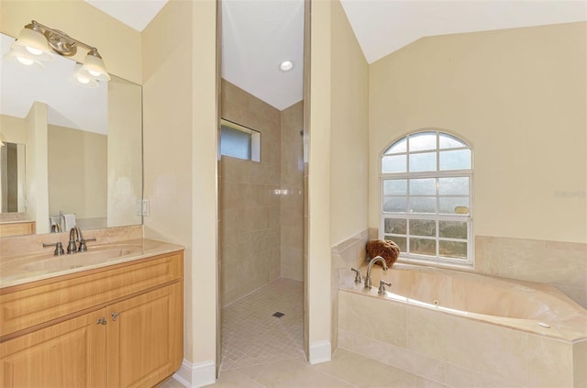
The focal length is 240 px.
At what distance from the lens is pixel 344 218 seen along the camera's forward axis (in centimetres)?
208

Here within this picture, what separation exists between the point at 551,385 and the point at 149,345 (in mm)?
2279

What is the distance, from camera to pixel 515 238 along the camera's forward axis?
227cm

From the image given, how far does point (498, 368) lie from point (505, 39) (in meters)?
2.79

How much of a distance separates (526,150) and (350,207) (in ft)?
5.58

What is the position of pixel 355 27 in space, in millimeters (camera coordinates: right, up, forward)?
(599, 1614, 2309)

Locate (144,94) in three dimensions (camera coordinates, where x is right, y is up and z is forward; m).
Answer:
(-1.16, 0.78, 1.86)

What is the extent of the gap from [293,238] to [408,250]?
149cm

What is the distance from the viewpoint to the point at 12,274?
1005mm

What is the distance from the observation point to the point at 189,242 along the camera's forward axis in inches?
60.7

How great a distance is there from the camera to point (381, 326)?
1.79 m

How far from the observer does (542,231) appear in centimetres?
217

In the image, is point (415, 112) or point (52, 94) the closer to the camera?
point (52, 94)

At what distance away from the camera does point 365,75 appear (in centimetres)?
280

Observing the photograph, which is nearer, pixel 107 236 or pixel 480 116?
pixel 107 236

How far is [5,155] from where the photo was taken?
133 cm

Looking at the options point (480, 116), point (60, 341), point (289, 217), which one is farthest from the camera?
point (289, 217)

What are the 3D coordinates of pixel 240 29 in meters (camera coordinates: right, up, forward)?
(-0.45, 1.40, 2.03)

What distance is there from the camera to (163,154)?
66.7 inches

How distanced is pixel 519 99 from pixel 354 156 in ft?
5.25

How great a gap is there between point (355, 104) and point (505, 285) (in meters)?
2.14

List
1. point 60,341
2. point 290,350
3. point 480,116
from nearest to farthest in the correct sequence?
point 60,341 → point 290,350 → point 480,116

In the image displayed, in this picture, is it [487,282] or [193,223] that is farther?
[487,282]
